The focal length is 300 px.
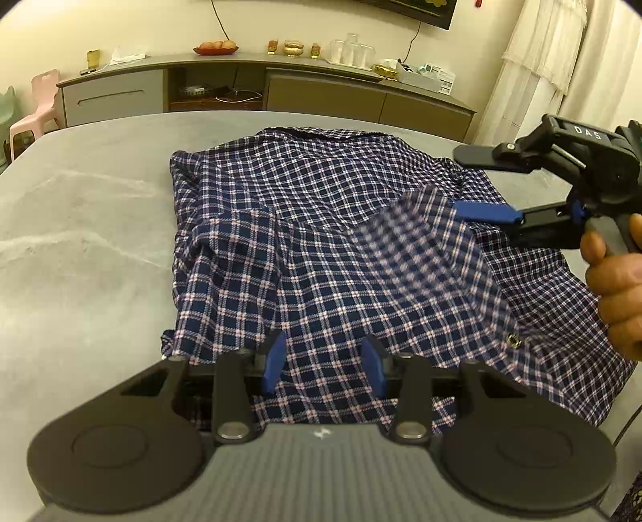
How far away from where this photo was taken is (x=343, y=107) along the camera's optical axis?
125.0cm

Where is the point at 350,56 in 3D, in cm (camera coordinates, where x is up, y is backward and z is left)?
(109.3, -123.9, -13.0)

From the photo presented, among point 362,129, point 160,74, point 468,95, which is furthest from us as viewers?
point 468,95

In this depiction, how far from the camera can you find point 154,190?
0.252 meters

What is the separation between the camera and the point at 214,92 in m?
1.207

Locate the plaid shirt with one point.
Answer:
(321,225)

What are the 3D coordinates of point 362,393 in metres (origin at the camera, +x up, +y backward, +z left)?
(-0.067, -0.152, -0.020)

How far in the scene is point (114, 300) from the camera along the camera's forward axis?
0.164 meters

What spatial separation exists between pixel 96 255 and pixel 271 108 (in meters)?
1.231

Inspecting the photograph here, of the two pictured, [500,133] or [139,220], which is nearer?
[139,220]

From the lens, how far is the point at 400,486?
4.6 centimetres

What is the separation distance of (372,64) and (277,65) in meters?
0.595

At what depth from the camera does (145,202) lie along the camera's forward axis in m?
0.238

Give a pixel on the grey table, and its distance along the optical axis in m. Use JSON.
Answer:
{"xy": [80, 225], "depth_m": 0.200}

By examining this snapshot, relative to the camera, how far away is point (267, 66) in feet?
3.586

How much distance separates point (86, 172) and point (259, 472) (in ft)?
1.224

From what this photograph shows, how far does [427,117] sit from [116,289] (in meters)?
1.572

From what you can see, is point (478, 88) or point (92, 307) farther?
point (478, 88)

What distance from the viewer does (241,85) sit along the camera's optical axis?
127.5cm
